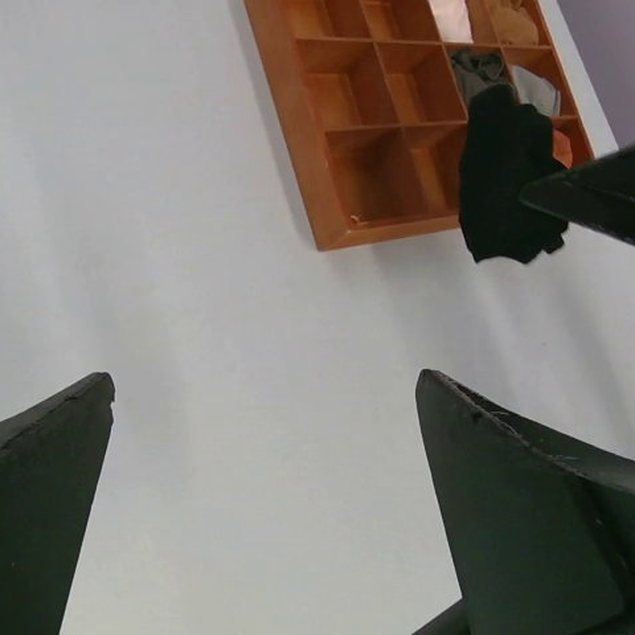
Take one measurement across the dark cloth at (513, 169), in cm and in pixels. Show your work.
True size ≈ 11.2 cm
Edge pixels: (513, 91), (513, 258)
Size in pixels = 258 − 91 = 167 px
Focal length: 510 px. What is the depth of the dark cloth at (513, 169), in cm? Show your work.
Depth = focal length × true size / size in pixels = 510 × 11.2 / 167 = 34.2 cm
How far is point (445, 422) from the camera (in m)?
0.125
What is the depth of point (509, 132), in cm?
34.3
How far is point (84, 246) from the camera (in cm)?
36.7
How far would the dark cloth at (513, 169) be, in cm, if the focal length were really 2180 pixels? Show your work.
Depth = focal length × true size / size in pixels = 2180 × 11.2 / 167 = 146.2 cm
